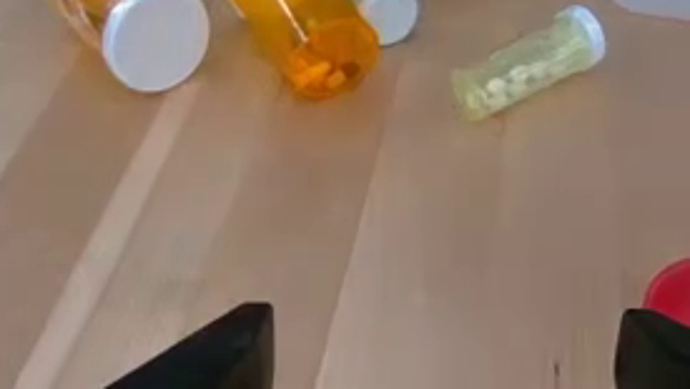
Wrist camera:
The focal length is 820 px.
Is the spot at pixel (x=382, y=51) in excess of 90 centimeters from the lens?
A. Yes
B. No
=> B.
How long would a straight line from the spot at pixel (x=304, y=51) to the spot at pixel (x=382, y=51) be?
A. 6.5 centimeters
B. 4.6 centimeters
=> B.
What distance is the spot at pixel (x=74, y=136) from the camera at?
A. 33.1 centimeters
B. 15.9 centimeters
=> A.
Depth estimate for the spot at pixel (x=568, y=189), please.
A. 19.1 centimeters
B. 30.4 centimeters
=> B.
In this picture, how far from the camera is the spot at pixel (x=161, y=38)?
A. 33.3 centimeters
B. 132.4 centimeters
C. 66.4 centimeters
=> A.
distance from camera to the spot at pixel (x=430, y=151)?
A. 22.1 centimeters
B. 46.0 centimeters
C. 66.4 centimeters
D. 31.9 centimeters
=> D.
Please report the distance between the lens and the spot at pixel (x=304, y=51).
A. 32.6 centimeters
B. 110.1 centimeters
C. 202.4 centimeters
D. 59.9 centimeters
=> A.
